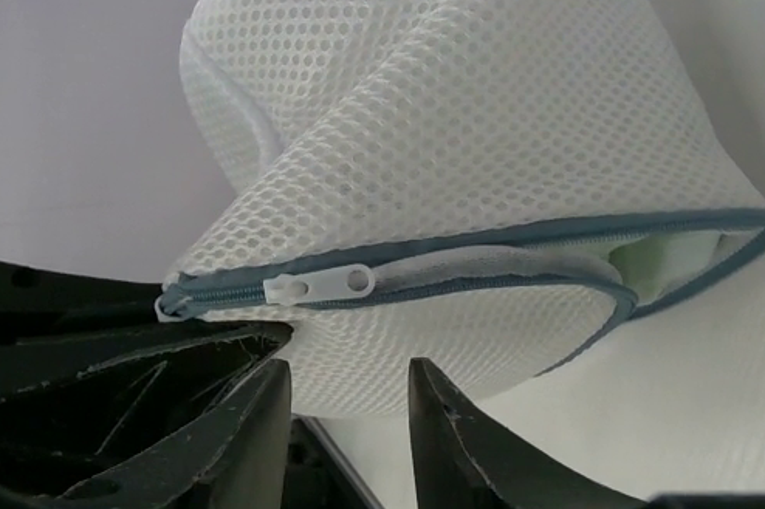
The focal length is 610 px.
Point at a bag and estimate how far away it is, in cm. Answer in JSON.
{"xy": [448, 109], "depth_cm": 15.3}
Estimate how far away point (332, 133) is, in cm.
15.5
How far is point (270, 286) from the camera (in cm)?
15.4
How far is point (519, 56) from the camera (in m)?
0.157
